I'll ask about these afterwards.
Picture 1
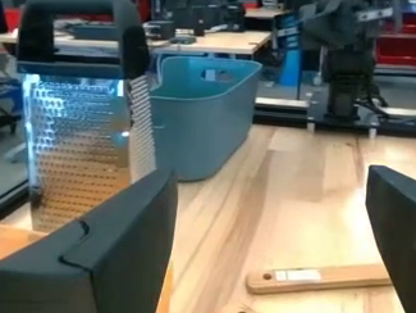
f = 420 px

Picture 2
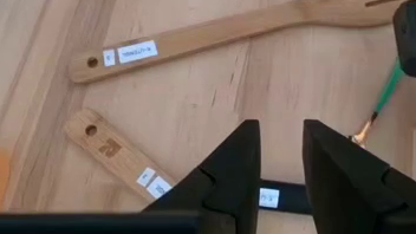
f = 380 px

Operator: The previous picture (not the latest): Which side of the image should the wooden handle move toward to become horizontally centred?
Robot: left
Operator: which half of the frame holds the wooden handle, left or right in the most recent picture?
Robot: left
